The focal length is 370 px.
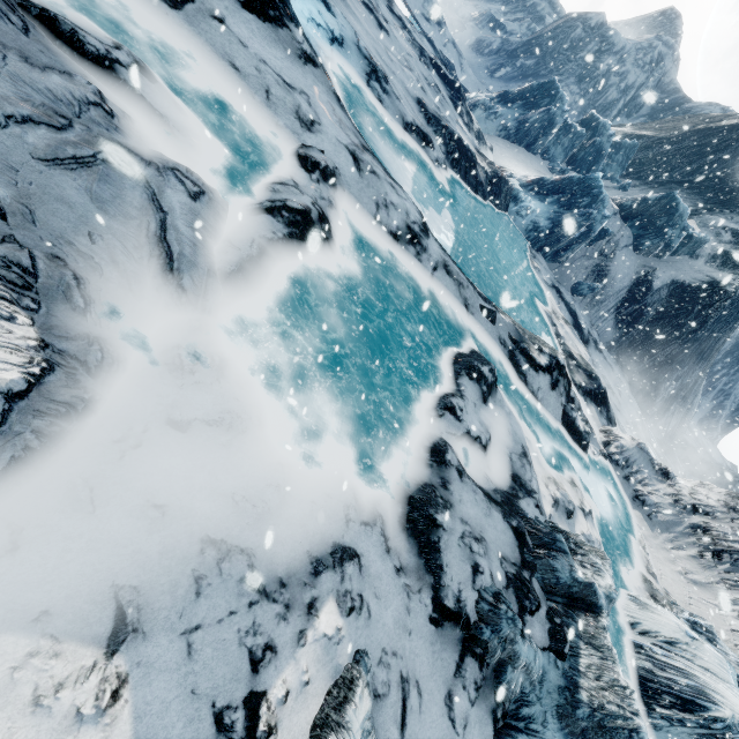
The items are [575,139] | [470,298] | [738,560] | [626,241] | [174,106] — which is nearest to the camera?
[174,106]

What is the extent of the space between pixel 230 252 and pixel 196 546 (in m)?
3.28

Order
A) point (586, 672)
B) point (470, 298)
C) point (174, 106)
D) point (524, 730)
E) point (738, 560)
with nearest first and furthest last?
point (524, 730) < point (586, 672) < point (174, 106) < point (470, 298) < point (738, 560)

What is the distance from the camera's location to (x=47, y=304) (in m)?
2.76

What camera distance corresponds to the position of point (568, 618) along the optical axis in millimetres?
5051

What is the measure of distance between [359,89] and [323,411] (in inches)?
487

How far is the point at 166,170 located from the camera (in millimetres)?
4199

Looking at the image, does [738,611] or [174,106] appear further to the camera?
[738,611]

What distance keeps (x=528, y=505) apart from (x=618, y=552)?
6372mm

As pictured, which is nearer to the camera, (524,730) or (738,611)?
(524,730)

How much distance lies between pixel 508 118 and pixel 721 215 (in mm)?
23559

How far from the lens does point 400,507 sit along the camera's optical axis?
4.66 m

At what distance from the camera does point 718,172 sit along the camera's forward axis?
4053cm

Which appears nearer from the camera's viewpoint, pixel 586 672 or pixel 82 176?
pixel 82 176

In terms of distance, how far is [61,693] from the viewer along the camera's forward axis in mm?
1997

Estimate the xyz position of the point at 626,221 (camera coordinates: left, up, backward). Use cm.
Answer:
(-2249, 1299, -3234)

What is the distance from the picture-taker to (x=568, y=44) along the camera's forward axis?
2596 inches

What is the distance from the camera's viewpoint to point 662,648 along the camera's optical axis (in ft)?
26.8

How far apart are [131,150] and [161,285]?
1.64m

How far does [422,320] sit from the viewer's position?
8.27 m

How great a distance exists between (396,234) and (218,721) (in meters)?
8.25

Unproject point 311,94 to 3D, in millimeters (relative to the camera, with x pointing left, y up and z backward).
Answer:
(1239, 5852, -7852)

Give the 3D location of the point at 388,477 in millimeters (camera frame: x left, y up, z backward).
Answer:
(-256, -1453, -4973)
